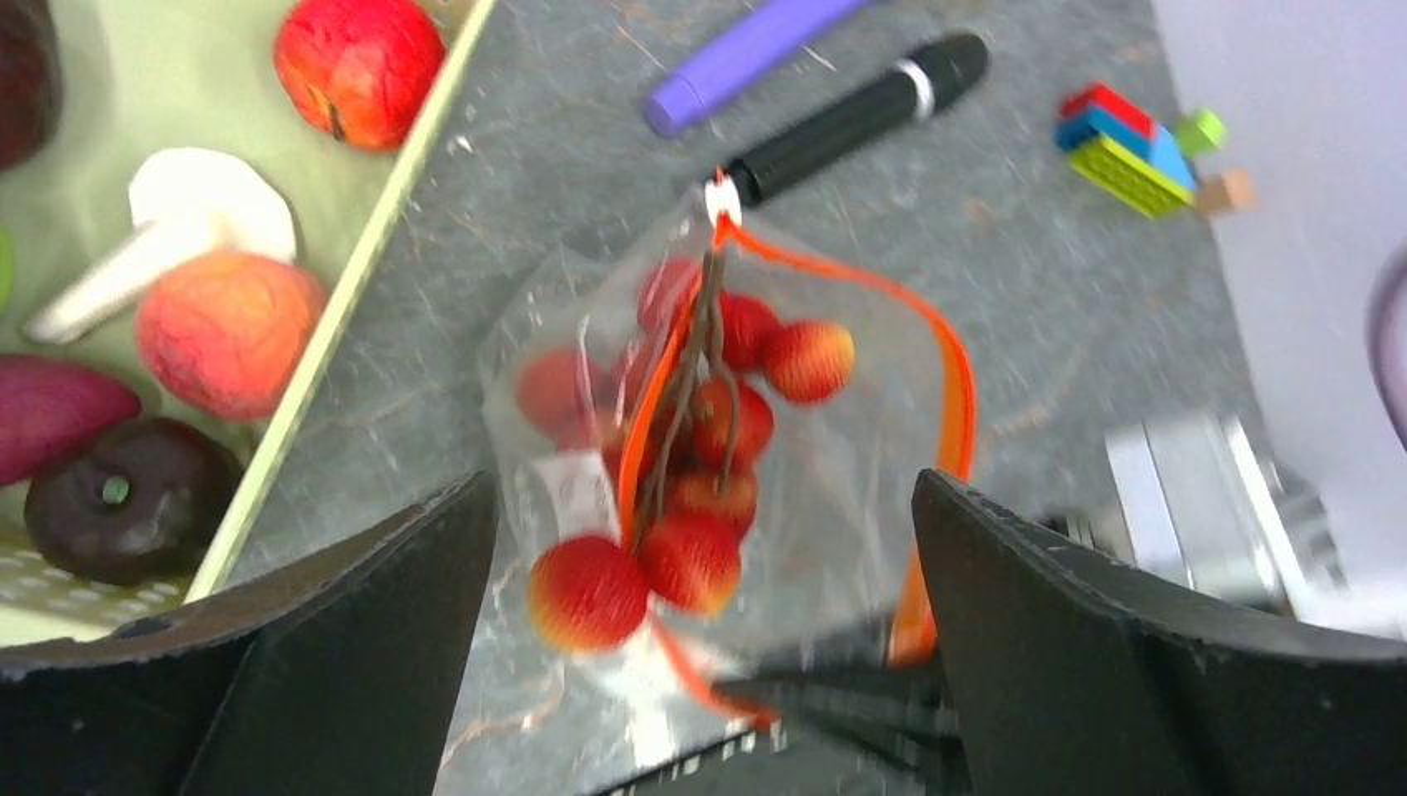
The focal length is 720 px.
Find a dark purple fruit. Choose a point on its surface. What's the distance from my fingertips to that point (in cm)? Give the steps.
Where the fingertips would meet: pixel (705, 490), depth ≈ 14.9 cm
Dark purple fruit: pixel (130, 498), depth ≈ 24.3 cm
Ahead = object depth - fingertip depth = 24.3 - 14.9 = 9.4 cm
Right of the fingertips ≈ -19.9 cm
Down from the fingertips ≈ 1.5 cm
Total distance = √(ahead² + right² + down²) = √(9.4² + (-19.9)² + 1.5²) = 22.1 cm
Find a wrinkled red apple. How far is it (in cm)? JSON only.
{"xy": [359, 48], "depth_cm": 28.4}
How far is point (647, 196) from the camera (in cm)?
39.8
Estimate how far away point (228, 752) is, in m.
0.07
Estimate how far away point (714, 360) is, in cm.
26.2
